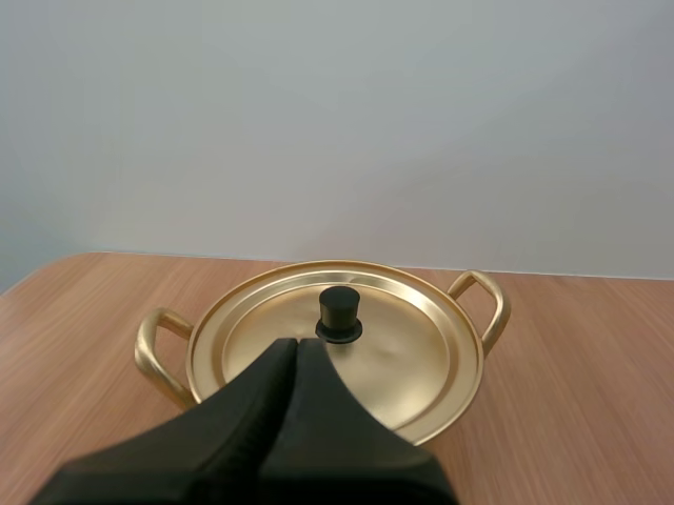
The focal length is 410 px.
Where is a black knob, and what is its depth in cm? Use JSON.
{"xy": [339, 314], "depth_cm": 22.4}
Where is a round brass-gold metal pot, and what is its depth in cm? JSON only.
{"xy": [234, 342], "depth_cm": 24.2}
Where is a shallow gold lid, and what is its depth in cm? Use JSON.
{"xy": [421, 352], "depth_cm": 23.4}
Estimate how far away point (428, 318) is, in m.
0.268
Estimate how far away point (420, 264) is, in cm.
44.4
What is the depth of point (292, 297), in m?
0.284
